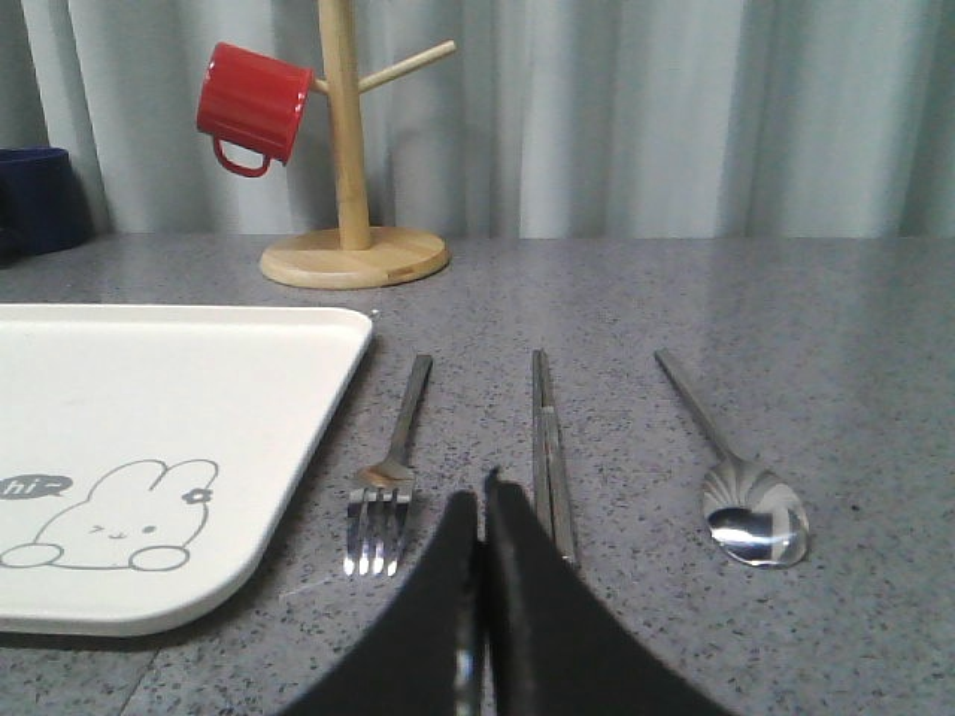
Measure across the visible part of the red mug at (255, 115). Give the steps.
Real span ≈ 6.7 cm
Endpoints: (201, 98), (297, 129)
Apparent span = sqrt((297 - 201)^2 + (129 - 98)^2) = 101 px
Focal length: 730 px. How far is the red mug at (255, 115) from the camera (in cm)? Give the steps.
Distance = focal length * real span / apparent span = 730 * 6.7 / 101 = 48.4 cm
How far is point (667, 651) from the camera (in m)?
0.22
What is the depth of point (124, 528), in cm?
27.6
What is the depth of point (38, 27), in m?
0.64
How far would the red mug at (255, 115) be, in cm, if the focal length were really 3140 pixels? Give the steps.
Distance = focal length * real span / apparent span = 3140 * 6.7 / 101 = 208.3 cm
